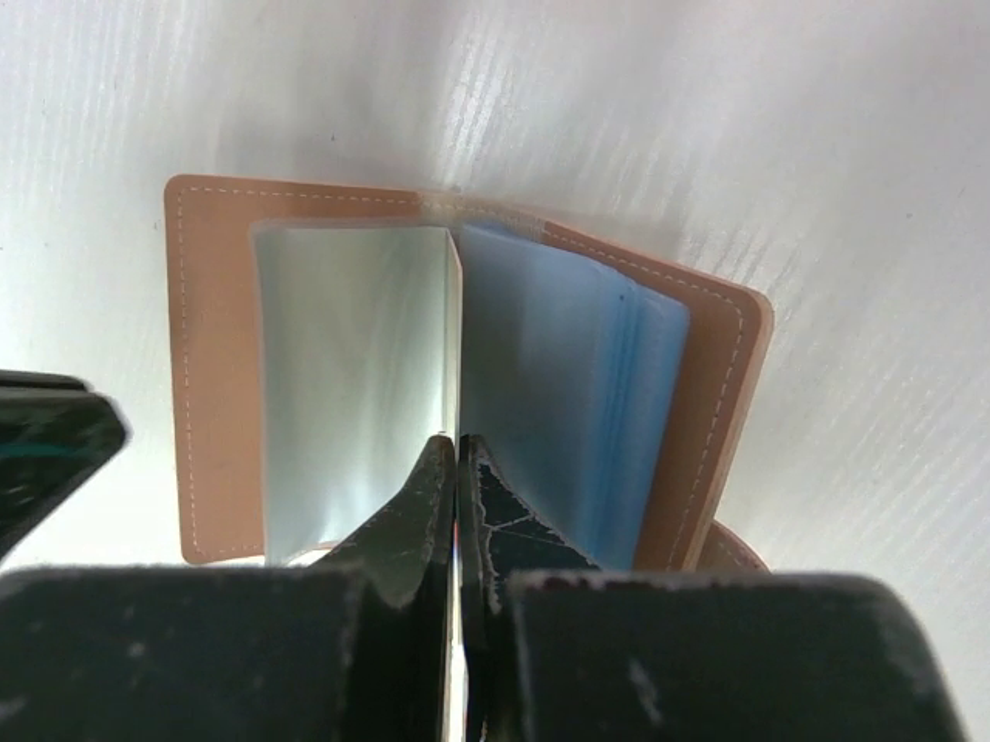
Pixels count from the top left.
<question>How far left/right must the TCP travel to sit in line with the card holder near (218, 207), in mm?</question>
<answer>63 mm to the left.</answer>
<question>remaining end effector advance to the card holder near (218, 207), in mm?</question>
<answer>Approx. 63 mm.</answer>
